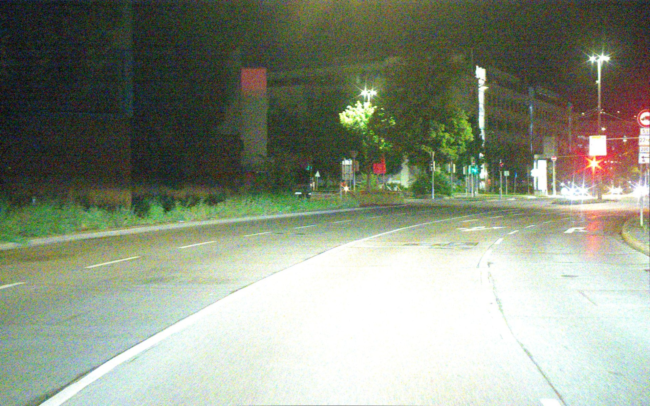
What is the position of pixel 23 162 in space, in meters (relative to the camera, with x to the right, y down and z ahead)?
(-11.95, -1.45, 46.35)

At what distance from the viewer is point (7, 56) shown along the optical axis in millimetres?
33284

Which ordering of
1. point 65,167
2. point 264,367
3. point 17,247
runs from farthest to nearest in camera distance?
point 65,167, point 17,247, point 264,367

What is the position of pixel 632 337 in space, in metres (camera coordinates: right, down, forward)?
(3.13, 1.39, 11.74)

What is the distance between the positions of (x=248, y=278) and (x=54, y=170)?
99.5 feet

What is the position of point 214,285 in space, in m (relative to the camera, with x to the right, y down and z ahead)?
(-1.58, 1.25, 16.92)

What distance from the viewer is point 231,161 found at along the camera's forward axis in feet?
231

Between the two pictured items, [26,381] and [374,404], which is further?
[26,381]

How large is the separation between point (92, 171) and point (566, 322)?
37433mm

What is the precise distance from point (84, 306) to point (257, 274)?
5593 mm

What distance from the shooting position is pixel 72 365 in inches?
376

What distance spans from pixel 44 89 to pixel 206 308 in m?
27.2

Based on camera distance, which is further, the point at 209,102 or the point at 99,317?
the point at 209,102

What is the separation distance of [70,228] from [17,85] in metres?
11.4

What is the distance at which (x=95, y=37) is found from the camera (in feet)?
120

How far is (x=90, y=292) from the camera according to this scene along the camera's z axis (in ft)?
51.3

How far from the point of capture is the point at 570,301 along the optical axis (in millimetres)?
15343

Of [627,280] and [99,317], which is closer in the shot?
[99,317]

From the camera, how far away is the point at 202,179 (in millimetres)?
62022

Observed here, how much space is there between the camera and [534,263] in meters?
22.6

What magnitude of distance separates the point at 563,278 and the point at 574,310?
474cm

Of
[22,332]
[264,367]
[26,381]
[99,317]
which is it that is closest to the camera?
[26,381]

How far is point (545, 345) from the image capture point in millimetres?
11034
